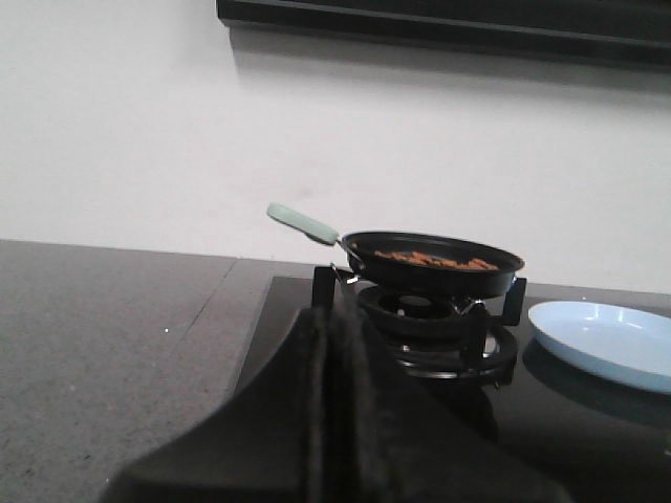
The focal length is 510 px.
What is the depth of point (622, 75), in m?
0.714
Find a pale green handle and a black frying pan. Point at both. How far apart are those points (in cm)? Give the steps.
Pale green handle: pixel (318, 231), depth ≈ 41.8 cm
Black frying pan: pixel (438, 280), depth ≈ 40.0 cm
Offset in the image plane ≈ 10.2 cm
Depth offset = 41.8 − 40.0 = 1.8 cm
Straight-line distance = √(offset in the image plane² + depth offset²) = √(10.2² + 1.8²) = 10.4 cm
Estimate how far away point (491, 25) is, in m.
0.645
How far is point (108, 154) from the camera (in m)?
0.719
